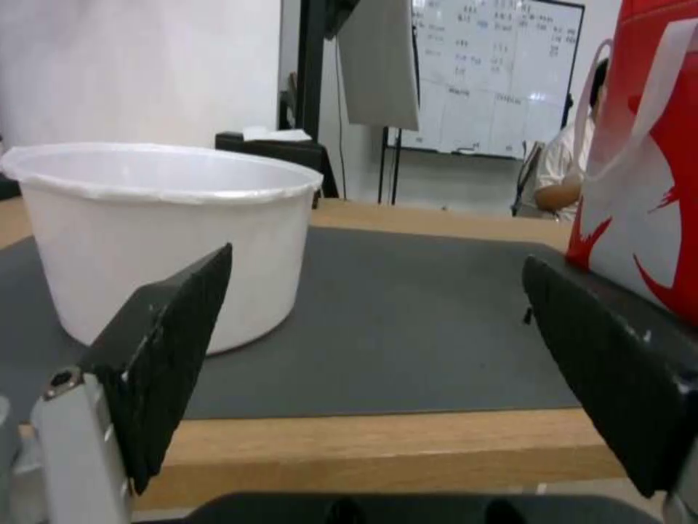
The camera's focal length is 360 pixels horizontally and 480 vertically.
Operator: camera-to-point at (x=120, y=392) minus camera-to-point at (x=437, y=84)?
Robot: -265.2 cm
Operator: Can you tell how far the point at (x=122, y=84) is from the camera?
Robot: 70.2 cm
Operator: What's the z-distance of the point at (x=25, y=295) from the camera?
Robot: 29.5 cm
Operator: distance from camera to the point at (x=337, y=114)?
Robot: 284.1 cm
